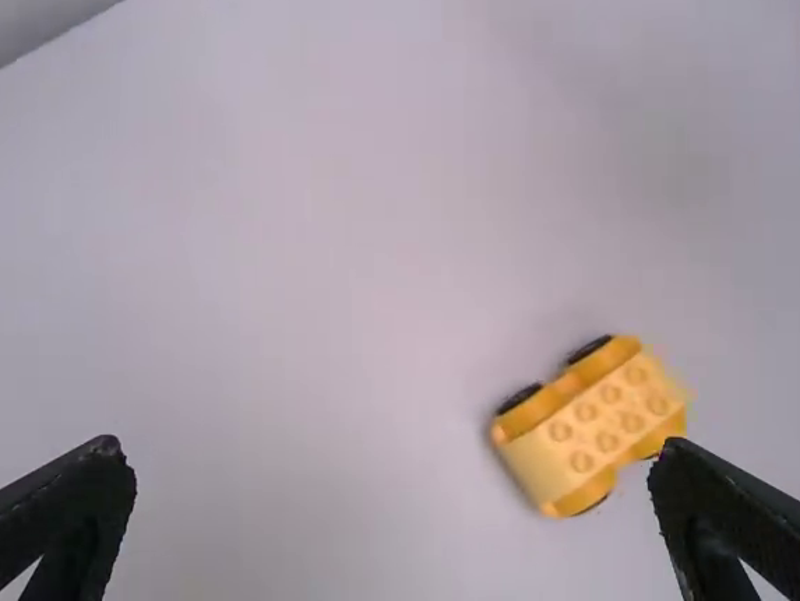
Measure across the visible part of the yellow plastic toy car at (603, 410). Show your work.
Actual size ≈ 8.9 cm
Edges: (517, 480), (659, 366)
Apparent size = √((659 - 517)² + (480 - 366)²) = 182 px
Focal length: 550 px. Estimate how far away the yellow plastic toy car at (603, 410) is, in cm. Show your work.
Distance from the camera = focal length · actual size / apparent size = 550 · 8.9 / 182 = 26.9 cm
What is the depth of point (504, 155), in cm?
34.3
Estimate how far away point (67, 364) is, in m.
0.29
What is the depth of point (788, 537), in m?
0.06
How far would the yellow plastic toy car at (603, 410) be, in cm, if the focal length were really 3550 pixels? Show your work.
Distance from the camera = focal length · actual size / apparent size = 3550 · 8.9 / 182 = 173.6 cm
